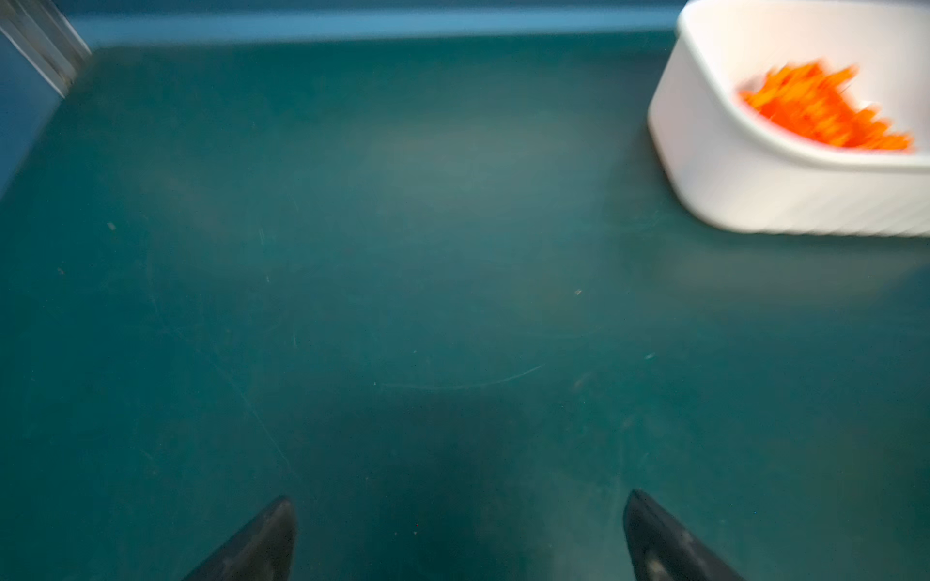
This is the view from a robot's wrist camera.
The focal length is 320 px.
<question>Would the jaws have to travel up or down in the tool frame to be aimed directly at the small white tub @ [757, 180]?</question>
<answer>up</answer>
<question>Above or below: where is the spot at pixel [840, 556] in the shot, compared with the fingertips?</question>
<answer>below</answer>
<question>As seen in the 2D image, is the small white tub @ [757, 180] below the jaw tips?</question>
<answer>no</answer>
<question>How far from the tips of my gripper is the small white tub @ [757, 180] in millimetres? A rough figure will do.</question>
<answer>~222 millimetres</answer>
